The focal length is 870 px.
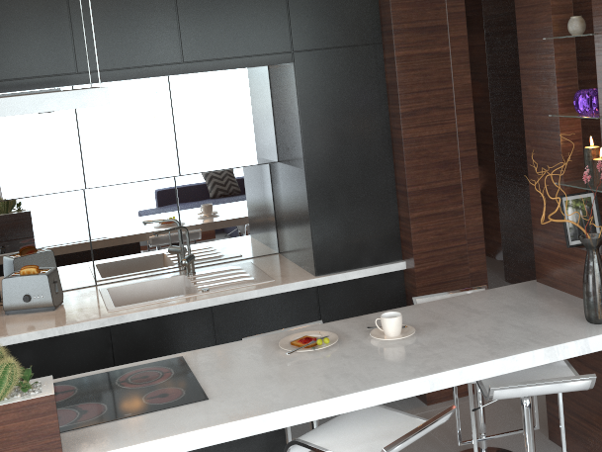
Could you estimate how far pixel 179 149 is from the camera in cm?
472

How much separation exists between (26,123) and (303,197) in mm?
1467

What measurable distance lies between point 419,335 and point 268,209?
185 centimetres

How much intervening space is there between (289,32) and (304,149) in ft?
1.97

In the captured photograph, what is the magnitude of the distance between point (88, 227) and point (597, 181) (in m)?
2.72

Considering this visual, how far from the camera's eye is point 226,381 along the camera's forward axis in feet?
10.6

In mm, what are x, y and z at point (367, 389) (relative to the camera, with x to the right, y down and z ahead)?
(225, 547, 3010)

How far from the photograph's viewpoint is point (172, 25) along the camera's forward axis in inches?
163

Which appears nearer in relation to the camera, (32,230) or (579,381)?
(579,381)

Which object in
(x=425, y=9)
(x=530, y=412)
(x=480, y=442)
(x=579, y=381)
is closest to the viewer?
(x=579, y=381)

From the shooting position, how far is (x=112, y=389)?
10.7 feet

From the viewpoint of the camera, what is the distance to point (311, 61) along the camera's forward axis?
4.37 meters

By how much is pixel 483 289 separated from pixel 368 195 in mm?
818

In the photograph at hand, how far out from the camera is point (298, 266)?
15.8 ft

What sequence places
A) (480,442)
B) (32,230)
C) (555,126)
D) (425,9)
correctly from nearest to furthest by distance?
(555,126) → (480,442) → (425,9) → (32,230)

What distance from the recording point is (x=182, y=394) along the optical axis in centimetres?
315

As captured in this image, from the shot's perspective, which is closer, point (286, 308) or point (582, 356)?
point (582, 356)

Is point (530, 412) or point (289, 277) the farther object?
point (289, 277)

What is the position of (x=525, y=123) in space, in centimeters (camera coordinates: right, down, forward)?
(101, -46, 389)

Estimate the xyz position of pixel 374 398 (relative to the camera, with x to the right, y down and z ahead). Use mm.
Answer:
(249, 578, 3015)

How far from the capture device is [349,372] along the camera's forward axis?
3182 mm

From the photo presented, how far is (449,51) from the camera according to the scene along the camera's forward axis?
4.45 metres

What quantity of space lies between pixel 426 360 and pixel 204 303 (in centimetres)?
149
